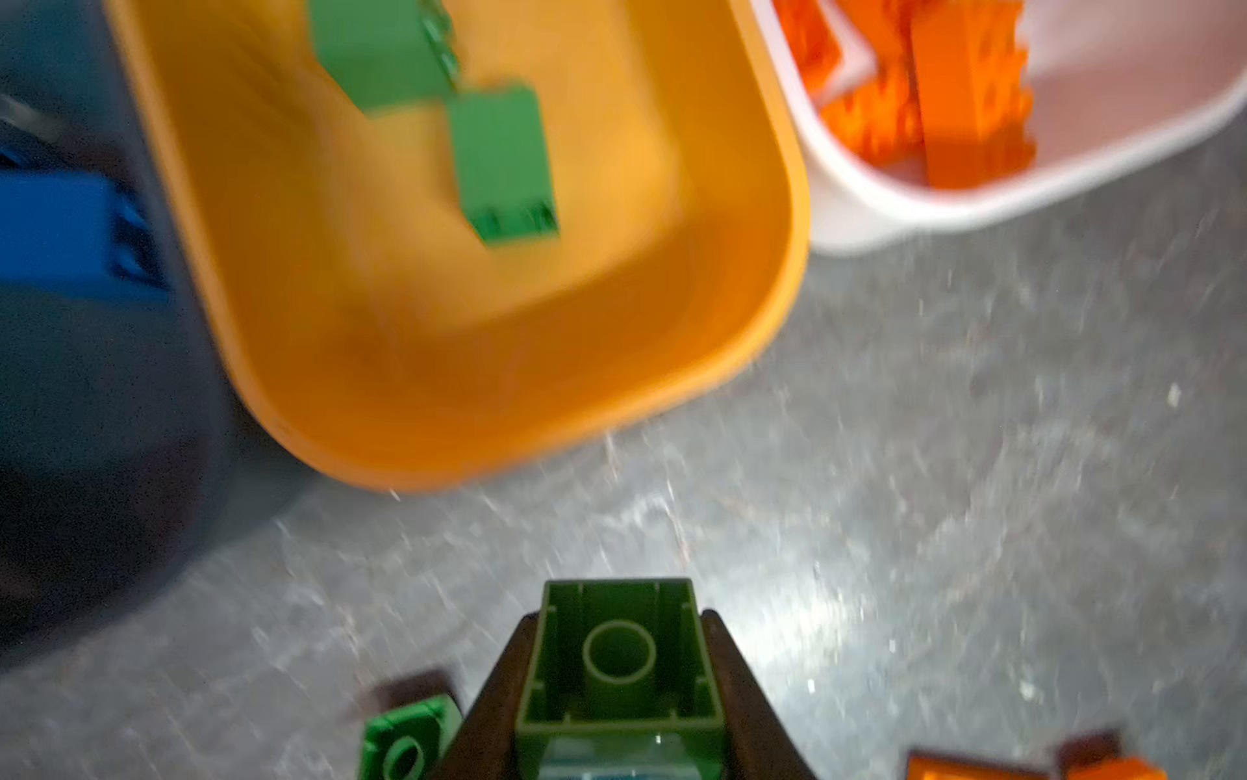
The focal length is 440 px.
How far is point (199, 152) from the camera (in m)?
0.123
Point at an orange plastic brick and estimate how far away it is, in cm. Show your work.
Position in the image: (868, 117)
Edge pixels: (859, 86), (902, 157)
Size in pixels = √((902 - 859)² + (157 - 86)²) = 83 px
Real size ≈ 3.3 cm
Distance = focal length × real size / size in pixels = 440 × 3.3 / 83 = 17.5 cm
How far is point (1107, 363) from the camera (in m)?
0.196
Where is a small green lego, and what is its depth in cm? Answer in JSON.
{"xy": [409, 735], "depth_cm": 16.3}
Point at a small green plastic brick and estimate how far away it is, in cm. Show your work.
Position in the image: (495, 120)
Edge pixels: (456, 171), (547, 157)
Size in pixels = √((547 - 456)² + (171 - 157)²) = 92 px
Real size ≈ 3.1 cm
Distance = focal length × real size / size in pixels = 440 × 3.1 / 92 = 14.8 cm
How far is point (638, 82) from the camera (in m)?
0.186
